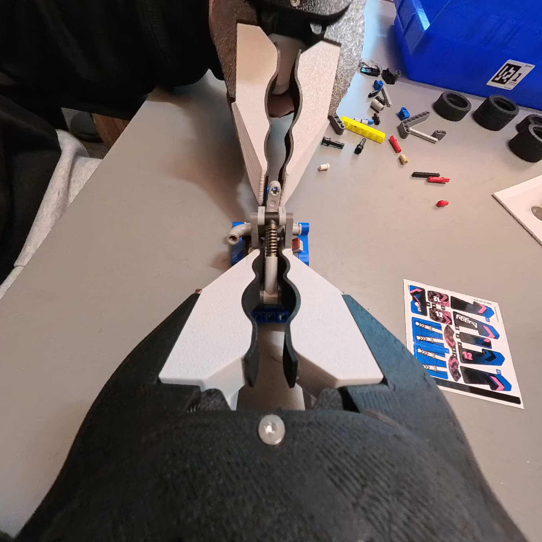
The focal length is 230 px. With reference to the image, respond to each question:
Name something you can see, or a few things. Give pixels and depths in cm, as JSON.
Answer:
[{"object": "yellow studded beam", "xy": [363, 127], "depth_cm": 25.9}, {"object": "blue plastic bin", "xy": [469, 38], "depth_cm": 28.6}]

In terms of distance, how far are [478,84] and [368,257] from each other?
0.37 meters

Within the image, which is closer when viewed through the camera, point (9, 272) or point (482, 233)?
point (9, 272)

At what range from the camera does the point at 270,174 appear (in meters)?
0.22

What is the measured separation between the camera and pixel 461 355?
0.559 feet

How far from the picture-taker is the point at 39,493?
11.0cm

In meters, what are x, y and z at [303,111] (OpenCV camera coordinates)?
(0.020, -0.102, 0.145)

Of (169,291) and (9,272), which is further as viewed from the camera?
(9,272)

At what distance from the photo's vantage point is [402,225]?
0.711ft

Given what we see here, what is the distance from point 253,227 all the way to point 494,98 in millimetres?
407

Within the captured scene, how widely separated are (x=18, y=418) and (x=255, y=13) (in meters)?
0.26

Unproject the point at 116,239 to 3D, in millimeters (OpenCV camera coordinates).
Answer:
(-115, -23, 170)

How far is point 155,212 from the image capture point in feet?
0.60

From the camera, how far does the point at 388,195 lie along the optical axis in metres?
0.23

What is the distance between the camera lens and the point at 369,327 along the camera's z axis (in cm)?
7.9

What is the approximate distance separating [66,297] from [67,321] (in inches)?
0.65

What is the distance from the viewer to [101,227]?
0.563 ft

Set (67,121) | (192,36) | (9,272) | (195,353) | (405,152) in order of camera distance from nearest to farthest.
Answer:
(195,353), (9,272), (192,36), (405,152), (67,121)
